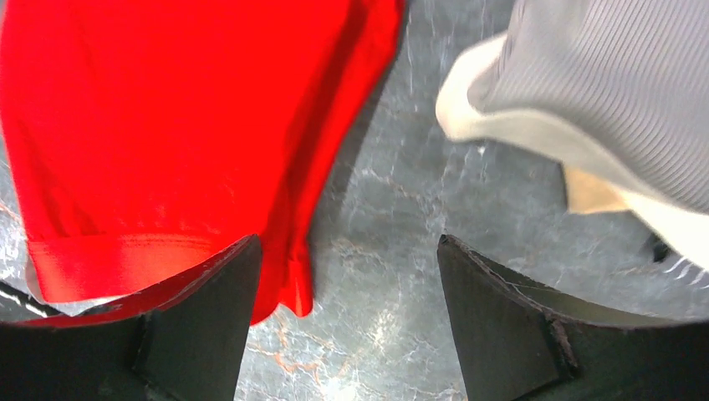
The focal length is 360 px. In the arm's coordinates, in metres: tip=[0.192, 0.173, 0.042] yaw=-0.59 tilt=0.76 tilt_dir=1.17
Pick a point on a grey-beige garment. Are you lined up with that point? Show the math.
Grey-beige garment: at (601, 64)
Where the gripper would land, going straight down: (362, 223)
Gap right in the image: about 0.083 m
Gap up in the image: about 0.065 m
Image right, in the arm's axes = (cos(yaw), sin(yaw)) = (cos(-0.59), sin(-0.59)) = (0.831, -0.556)
Image up, in the arm's axes = (-sin(yaw), cos(yaw)) = (0.556, 0.831)
Move = gap right * image right + gap up * image up = 0.083 * (0.831, -0.556) + 0.065 * (0.556, 0.831) = (0.105, 0.008) m
New position = tip + move = (0.192, 0.173) + (0.105, 0.008) = (0.297, 0.181) m
Distance to move = sqrt(0.105^2 + 0.008^2) = 0.105 m
Lined up (within 0.02 m)? 0.105 >= 0.02, so no
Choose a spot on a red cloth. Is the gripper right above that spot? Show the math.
Red cloth: at (181, 104)
Where the gripper would land, going straight down: (362, 223)
Gap right in the image: about -0.091 m
Gap up in the image: about 0.061 m
Image right, in the arm's axes = (cos(yaw), sin(yaw)) = (cos(-0.59), sin(-0.59)) = (0.831, -0.556)
Image up, in the arm's axes = (-sin(yaw), cos(yaw)) = (0.556, 0.831)
Move = gap right * image right + gap up * image up = -0.091 * (0.831, -0.556) + 0.061 * (0.556, 0.831) = (-0.042, 0.101) m
New position = tip + move = (0.192, 0.173) + (-0.042, 0.101) = (0.150, 0.274) m
Distance to move = sqrt((-0.042)^2 + 0.101^2) = 0.109 m
Lined up (within 0.02 m)? 0.109 >= 0.02, so no
